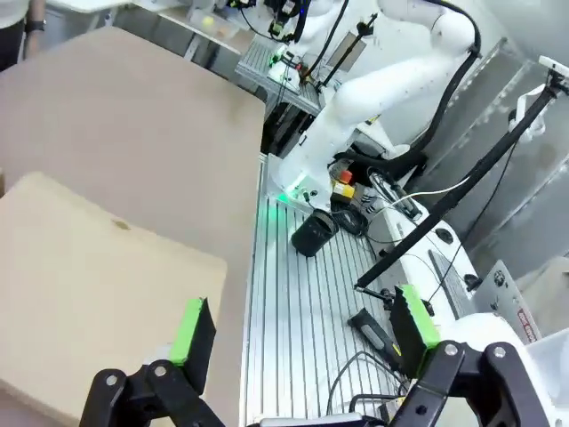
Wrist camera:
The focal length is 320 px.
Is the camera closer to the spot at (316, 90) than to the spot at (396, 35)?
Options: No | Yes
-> Yes
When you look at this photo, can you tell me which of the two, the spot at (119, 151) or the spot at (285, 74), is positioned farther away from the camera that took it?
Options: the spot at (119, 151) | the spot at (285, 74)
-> the spot at (285, 74)
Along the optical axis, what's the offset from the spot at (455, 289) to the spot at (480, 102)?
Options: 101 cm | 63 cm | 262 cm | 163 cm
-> 262 cm
